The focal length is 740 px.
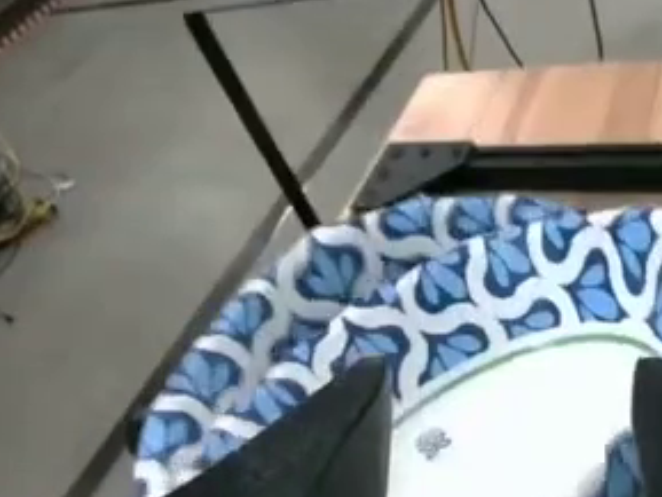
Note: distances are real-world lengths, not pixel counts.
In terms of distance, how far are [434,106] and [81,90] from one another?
301.3 cm

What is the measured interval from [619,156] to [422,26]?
2.231 meters

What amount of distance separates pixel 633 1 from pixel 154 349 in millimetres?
1595

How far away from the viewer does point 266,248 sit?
77.60 inches

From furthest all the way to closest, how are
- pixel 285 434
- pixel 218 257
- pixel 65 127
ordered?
pixel 65 127
pixel 218 257
pixel 285 434

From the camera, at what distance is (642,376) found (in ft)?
0.316

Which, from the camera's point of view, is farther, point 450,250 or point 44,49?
point 44,49

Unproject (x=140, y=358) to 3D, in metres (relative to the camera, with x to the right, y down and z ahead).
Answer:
(-0.445, 0.264, 1.858)

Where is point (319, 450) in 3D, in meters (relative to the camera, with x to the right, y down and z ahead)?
(-0.001, 0.020, 0.076)

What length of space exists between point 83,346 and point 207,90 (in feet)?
3.866

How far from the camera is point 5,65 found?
3.907 metres

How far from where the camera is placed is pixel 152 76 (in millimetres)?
3095

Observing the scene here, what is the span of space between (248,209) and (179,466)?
191.3 centimetres

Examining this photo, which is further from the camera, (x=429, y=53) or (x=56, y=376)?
(x=429, y=53)

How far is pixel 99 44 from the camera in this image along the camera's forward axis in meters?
3.615

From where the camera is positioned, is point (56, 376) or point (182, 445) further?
point (56, 376)

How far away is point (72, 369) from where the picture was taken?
76.56 inches

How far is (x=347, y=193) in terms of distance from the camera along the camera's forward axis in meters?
1.990

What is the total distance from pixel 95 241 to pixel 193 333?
0.661 m

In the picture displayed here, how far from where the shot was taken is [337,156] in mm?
2137

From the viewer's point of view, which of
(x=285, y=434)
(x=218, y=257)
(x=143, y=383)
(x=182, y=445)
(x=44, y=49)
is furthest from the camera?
(x=44, y=49)

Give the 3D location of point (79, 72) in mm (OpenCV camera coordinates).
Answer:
(-1079, -768, 3445)

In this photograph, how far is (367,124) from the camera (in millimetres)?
2193
